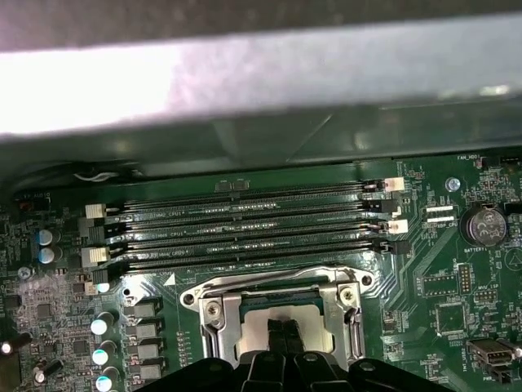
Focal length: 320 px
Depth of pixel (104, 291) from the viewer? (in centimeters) 16.6
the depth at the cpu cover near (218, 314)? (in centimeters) 16.2
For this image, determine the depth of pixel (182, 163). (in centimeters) 14.6
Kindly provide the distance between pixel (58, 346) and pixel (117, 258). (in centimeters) 5.7
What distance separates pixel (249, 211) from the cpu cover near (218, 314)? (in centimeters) 5.4
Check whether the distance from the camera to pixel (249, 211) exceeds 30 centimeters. Nope
